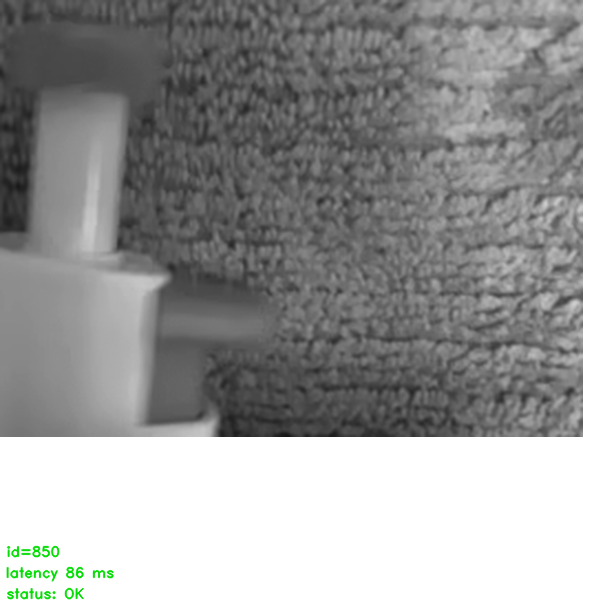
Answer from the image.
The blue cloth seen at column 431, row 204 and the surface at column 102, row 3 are 53 mm apart.
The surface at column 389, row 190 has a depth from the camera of 103 mm.
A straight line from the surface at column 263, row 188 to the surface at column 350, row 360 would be 28 mm long.
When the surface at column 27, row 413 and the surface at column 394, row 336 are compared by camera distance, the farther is the surface at column 394, row 336.
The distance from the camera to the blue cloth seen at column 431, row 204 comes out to 103 mm.
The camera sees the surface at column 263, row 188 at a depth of 101 mm.
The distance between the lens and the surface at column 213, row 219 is 100 mm.
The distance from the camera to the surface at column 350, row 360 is 105 mm.
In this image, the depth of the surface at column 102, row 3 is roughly 96 mm.
